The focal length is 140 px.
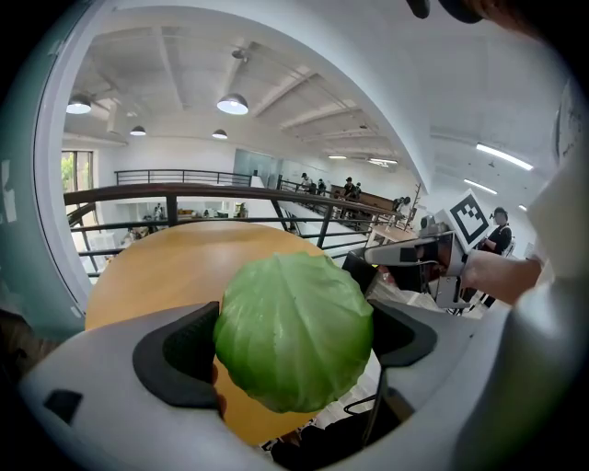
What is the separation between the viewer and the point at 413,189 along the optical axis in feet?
15.96

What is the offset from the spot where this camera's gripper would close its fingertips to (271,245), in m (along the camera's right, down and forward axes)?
(-0.130, 0.008, 0.608)

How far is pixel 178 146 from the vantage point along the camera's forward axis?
428.8 cm

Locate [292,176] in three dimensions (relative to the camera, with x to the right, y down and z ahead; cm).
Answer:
(-11.1, -311.5, 719.0)

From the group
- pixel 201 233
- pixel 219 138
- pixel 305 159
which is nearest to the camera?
pixel 201 233

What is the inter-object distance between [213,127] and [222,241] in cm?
699.8

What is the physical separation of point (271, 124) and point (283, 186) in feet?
11.02

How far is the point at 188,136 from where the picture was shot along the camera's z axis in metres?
4.36

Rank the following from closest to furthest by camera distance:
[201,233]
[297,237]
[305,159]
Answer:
[201,233] < [297,237] < [305,159]

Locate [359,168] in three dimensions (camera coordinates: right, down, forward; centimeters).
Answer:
(339.4, -337.7, 645.3)

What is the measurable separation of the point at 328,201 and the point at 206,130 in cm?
677.5

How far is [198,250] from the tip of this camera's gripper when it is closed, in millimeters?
596

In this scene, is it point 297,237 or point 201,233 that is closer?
point 201,233

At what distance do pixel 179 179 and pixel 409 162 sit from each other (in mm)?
8139

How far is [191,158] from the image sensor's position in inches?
193.35

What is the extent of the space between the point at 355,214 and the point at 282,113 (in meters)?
5.20

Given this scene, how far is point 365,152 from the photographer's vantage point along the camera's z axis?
5.50 meters

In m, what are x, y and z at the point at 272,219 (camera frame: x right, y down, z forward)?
(-0.179, -0.117, 1.144)

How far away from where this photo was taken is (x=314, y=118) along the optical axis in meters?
4.39

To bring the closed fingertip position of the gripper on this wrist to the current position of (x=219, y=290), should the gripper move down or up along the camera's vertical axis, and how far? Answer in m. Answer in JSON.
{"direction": "down", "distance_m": 0.121}

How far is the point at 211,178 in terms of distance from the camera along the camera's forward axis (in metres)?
5.81

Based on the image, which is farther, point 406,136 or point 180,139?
point 180,139

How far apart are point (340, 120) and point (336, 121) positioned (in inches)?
7.83

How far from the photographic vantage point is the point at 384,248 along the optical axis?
18.7 centimetres

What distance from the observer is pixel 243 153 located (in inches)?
243.10

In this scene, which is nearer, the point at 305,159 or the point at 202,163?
the point at 202,163

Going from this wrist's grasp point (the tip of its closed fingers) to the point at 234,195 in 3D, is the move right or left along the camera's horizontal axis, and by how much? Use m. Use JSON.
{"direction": "left", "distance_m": 0.415}
